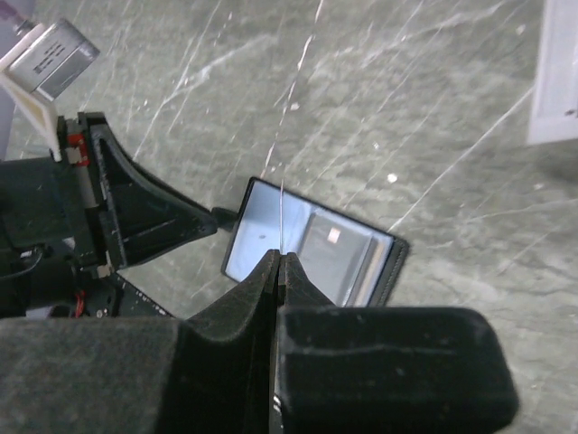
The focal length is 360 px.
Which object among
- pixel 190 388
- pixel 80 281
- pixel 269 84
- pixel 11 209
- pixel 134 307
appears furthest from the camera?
pixel 80 281

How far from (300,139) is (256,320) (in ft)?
0.859

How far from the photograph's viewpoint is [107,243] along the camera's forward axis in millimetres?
233

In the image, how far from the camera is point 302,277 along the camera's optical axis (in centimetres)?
11.0

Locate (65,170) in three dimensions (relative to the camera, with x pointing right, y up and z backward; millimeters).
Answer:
(-135, 26, -206)

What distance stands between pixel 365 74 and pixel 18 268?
28.5cm

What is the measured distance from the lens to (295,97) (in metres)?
0.323

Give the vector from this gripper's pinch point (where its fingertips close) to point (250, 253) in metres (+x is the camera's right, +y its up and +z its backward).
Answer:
(-0.039, -0.020, -0.186)

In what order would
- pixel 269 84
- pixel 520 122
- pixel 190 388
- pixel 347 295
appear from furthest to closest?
1. pixel 269 84
2. pixel 347 295
3. pixel 520 122
4. pixel 190 388

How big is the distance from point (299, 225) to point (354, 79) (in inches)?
5.20

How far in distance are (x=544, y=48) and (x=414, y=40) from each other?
0.087m

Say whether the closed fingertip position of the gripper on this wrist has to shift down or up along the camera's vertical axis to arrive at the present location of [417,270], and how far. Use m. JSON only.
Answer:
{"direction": "down", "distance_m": 0.026}

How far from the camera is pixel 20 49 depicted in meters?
0.178

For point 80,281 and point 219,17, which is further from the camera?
point 80,281

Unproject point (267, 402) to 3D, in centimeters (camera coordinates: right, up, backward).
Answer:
(-0.6, -4.1, -7.7)

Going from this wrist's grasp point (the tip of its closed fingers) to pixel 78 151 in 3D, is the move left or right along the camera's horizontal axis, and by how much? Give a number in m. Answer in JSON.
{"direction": "left", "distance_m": 0.125}

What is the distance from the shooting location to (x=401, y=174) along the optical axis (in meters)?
0.278

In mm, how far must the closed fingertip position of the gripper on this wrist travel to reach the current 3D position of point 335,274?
147

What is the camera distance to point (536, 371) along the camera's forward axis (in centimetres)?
23.4

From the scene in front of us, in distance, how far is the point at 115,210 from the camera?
9.09 inches

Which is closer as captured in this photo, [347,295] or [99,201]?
[99,201]

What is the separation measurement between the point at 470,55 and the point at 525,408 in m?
0.248

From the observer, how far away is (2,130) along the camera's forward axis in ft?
1.899

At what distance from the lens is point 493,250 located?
24.7 centimetres

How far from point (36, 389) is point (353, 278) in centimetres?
26.3

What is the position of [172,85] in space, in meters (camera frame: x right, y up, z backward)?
(-0.140, 0.146, -0.400)
